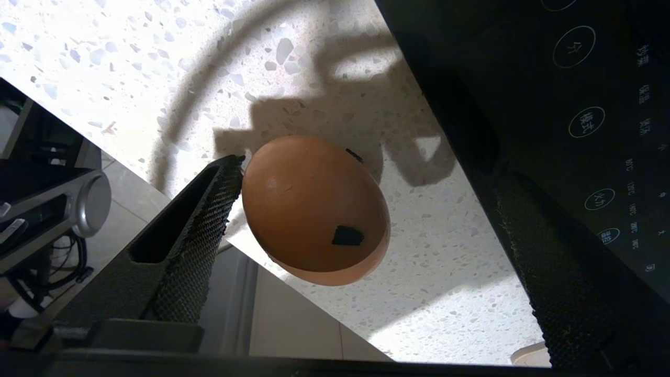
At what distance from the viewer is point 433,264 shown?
177mm

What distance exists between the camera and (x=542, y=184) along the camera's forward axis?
0.441 ft

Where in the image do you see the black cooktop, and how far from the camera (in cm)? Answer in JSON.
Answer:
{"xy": [576, 104], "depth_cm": 11.2}

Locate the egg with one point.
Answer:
[313,210]

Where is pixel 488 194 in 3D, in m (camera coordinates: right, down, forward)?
(0.061, 0.002, 0.136)

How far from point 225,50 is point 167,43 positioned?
0.63 inches

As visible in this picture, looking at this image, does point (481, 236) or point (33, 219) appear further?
point (33, 219)

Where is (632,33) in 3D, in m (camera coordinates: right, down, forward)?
(0.085, -0.045, 0.098)

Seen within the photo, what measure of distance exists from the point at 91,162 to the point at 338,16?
0.716 meters

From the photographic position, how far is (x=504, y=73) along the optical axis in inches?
4.05

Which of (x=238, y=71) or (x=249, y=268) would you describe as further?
(x=249, y=268)

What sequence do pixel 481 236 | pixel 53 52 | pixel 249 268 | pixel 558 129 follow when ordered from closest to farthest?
pixel 53 52
pixel 558 129
pixel 481 236
pixel 249 268

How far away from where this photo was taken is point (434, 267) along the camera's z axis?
0.179m

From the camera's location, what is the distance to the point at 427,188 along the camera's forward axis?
0.461 feet

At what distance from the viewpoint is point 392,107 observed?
11.4cm

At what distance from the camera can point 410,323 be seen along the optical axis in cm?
21.7

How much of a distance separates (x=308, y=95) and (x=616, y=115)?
0.106 m

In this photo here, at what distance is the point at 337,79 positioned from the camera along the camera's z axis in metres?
0.106

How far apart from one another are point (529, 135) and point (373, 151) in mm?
55
